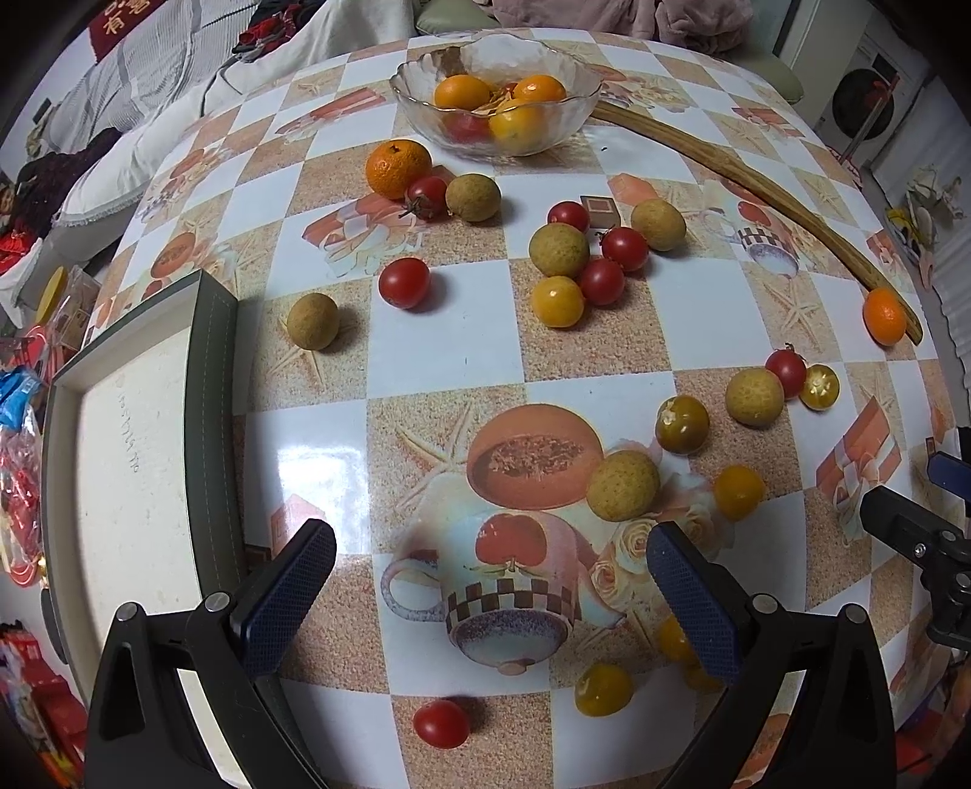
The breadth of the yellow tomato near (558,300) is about 2.1 centimetres.
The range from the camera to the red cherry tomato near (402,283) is 14.6 centimetres.
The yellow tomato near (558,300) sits 14.1 centimetres from the camera.
